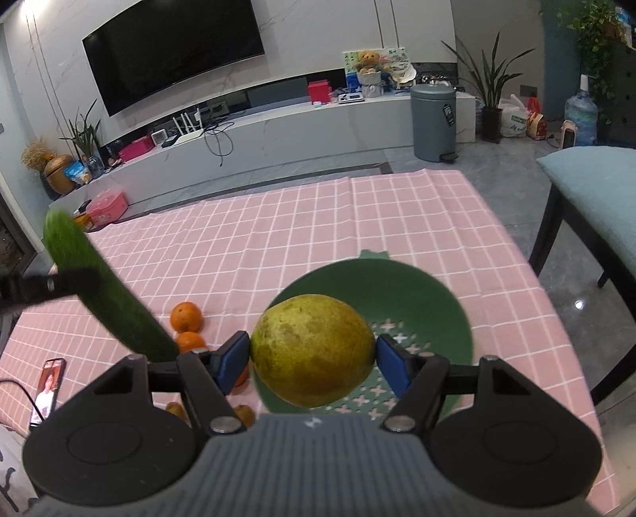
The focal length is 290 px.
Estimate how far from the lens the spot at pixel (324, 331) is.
11.5 cm, roughly.
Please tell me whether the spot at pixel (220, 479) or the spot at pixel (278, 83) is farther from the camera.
The more distant is the spot at pixel (278, 83).
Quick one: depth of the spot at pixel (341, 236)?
48.0 cm from the camera.
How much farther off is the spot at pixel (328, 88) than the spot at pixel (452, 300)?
131.2 cm more distance.
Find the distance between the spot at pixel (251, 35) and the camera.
Roughly 131.6 cm from the viewpoint.
